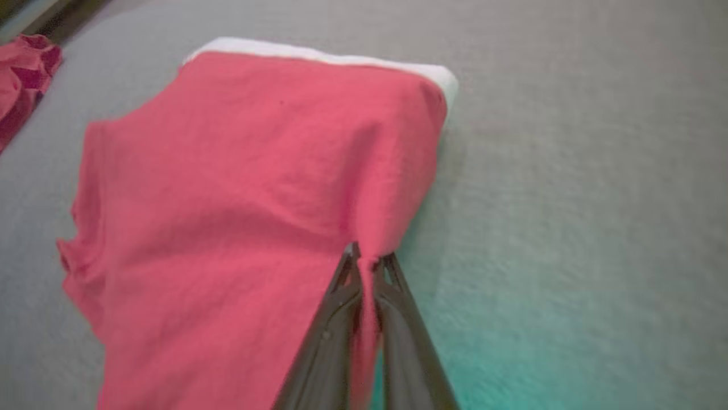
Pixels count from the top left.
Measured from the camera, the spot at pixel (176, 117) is 0.14 metres away.
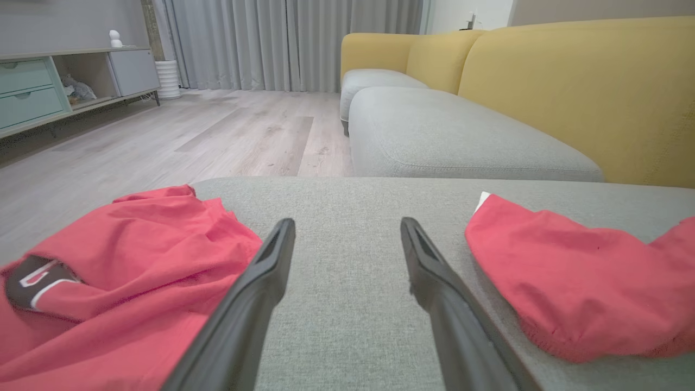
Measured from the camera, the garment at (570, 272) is 0.17 metres away.
